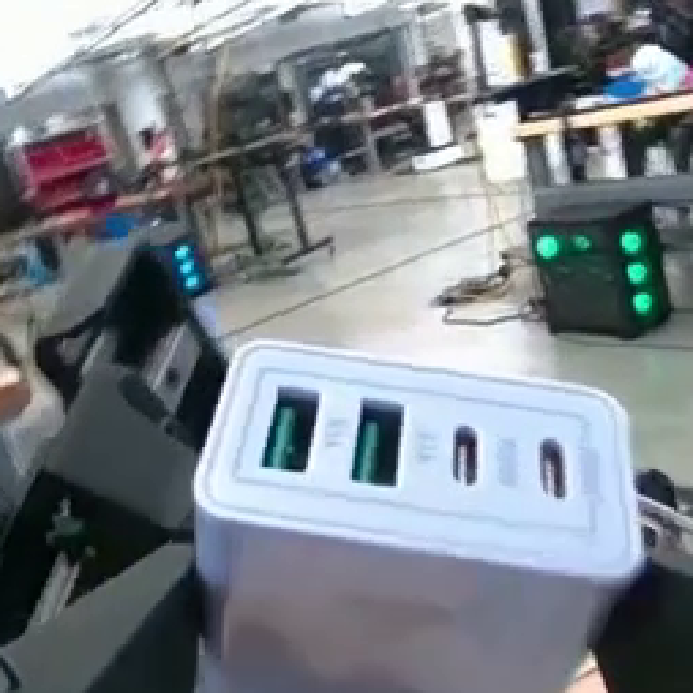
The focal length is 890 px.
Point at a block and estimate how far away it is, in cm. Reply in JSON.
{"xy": [405, 587], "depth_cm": 9.1}
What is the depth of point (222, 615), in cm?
9.6
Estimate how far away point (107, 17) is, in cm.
482.5
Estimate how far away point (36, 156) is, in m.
4.94
